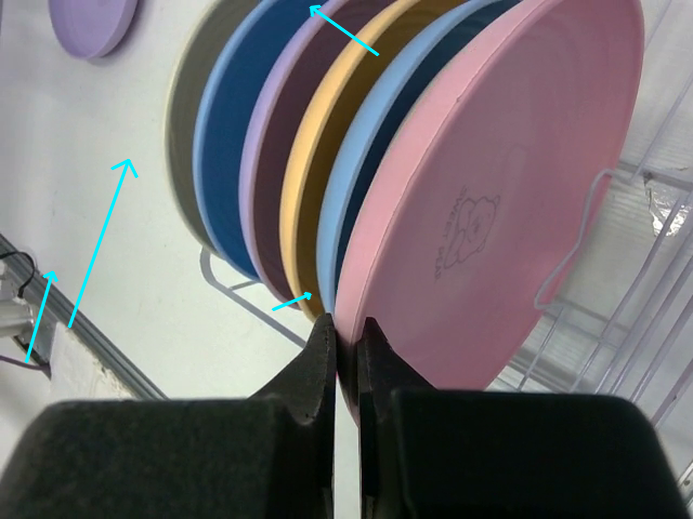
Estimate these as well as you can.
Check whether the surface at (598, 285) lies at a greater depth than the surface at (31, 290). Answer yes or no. No
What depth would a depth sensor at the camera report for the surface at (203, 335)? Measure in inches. 20.1
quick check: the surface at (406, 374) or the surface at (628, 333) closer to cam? surface at (406, 374)
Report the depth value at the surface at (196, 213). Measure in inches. 9.3
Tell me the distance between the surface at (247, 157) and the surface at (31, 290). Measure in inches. 28.9
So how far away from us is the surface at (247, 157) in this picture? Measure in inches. 7.3
